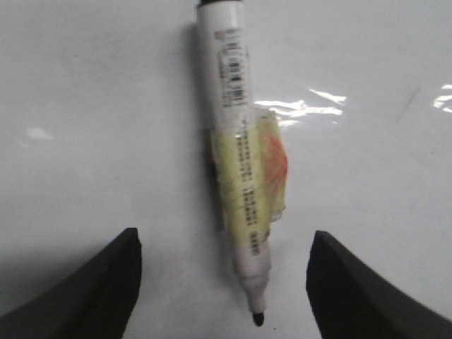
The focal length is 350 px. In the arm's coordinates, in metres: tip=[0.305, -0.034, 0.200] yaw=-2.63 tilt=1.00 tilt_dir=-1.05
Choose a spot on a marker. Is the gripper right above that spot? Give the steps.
Marker: pixel (247, 213)
Going straight down, the gripper lands at: (222, 301)
Offset right in the picture ≈ 0.008 m
Offset up in the picture ≈ 0.016 m
Picture right, in the arm's axes = (cos(yaw), sin(yaw)) = (cos(-2.63), sin(-2.63)) = (-0.872, -0.490)
Picture up, in the arm's axes = (-sin(yaw), cos(yaw)) = (0.490, -0.872)
Move = offset right * picture right + offset up * picture up = 0.008 * (-0.872, -0.490) + 0.016 * (0.490, -0.872) = (0.001, -0.018) m
New position = tip + move = (0.305, -0.034) + (0.001, -0.018) = (0.306, -0.052) m
Distance to move = sqrt(0.001^2 + (-0.018)^2) = 0.018 m
Lined up (within 0.02 m)? 0.018 < 0.02, so yes
